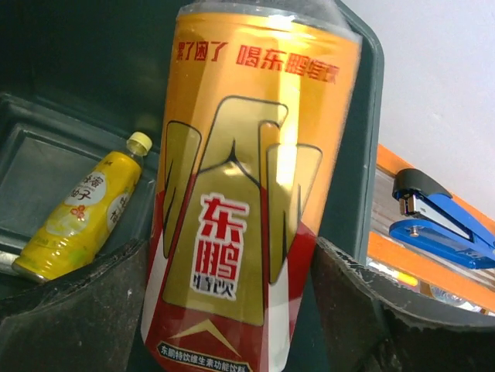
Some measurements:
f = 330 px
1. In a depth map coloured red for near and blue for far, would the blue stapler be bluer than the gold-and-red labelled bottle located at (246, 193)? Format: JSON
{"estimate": "yes"}
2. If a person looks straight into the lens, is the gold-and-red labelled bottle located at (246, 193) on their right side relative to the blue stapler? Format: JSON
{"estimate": "yes"}
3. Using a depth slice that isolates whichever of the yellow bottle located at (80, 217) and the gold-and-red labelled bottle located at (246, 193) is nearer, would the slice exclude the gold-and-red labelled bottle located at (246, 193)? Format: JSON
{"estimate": "no"}
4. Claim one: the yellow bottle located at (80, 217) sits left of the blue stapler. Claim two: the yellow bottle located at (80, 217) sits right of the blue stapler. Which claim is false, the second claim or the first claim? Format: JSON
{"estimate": "the second claim"}
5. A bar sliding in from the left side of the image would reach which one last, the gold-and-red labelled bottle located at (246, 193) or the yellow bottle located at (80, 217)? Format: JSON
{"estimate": "the gold-and-red labelled bottle"}
